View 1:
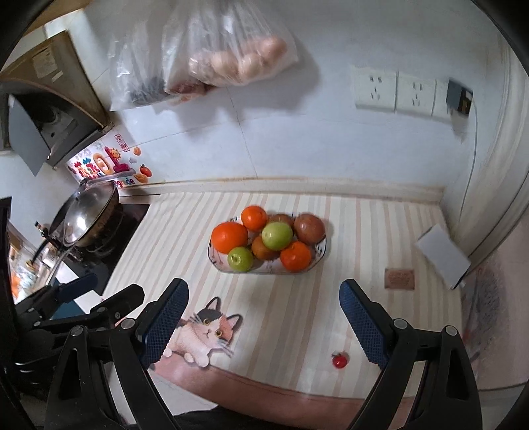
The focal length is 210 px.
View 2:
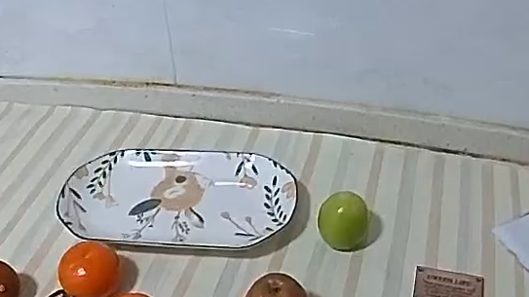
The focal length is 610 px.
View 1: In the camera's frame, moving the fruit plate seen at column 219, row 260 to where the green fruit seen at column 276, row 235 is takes 13 cm to the right, 6 cm up and 9 cm back.
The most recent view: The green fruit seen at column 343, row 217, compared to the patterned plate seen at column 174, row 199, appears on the right side in the image.
